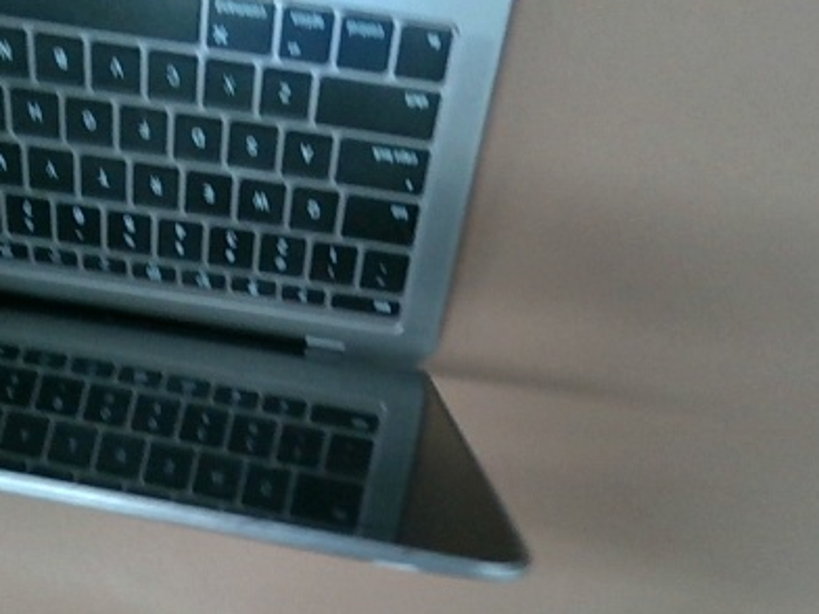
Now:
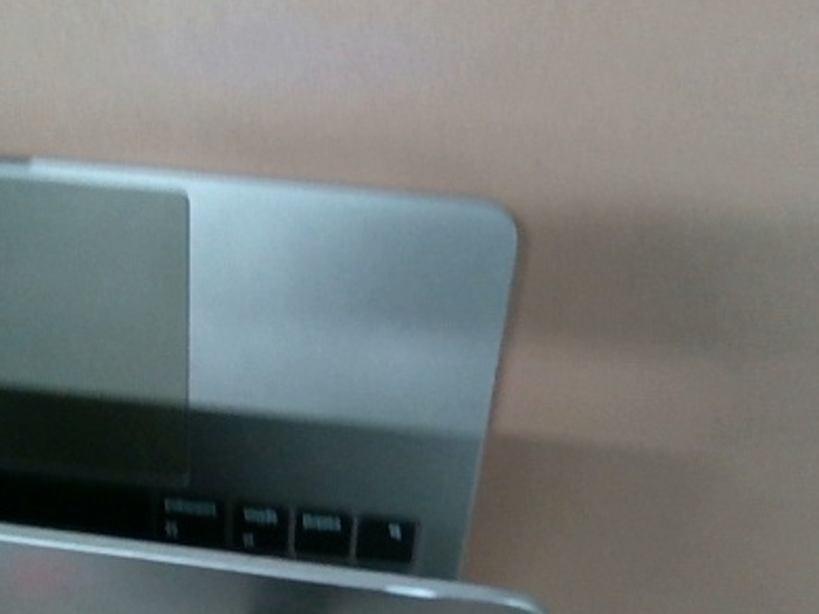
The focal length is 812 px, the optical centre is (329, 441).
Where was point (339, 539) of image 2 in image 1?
[380, 51]
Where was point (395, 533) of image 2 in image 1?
[434, 42]
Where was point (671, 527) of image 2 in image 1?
[688, 53]
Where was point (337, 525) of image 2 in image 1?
[380, 31]
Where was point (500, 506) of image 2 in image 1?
[532, 25]
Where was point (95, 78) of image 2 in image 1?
out of view
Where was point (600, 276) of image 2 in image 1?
out of view
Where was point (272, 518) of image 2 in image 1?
[319, 23]
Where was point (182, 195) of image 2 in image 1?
out of view
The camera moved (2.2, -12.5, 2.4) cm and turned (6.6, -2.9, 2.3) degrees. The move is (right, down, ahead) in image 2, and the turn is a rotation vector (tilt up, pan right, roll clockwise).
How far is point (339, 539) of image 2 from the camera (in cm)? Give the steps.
Same point in image 1: (380, 51)
Lens distortion: small
With the camera's turn undone = (380, 51) rotated by (-6.6, 2.9, -2.3) degrees = (405, 157)
Disparity in y = 157 − 539 = -382 px
Pixels from centre = 157 − 441 = -284 px
Depth = (focal length × move down − pixels from centre × move ahead) ÷ disparity = (812 × (-12.5) − (-284) × 2.4) ÷ (-382) = (-10150 − (-681.6)) ÷ (-382) = -9468.4 ÷ (-382) = 24.8 cm
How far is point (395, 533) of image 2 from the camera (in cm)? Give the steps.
Same point in image 1: (434, 42)
Lens distortion: small
With the camera's turn undone = (434, 42) rotated by (-6.6, 2.9, -2.3) degrees = (456, 146)
Disparity in y = 146 − 533 = -387 px
Pixels from centre = 146 − 441 = -295 px
Depth = (focal length × move down − pixels from centre × move ahead) ÷ disparity = (812 × (-12.5) − (-295) × 2.4) ÷ (-387) = (-10150 − (-708)) ÷ (-387) = -9442 ÷ (-387) = 24.4 cm
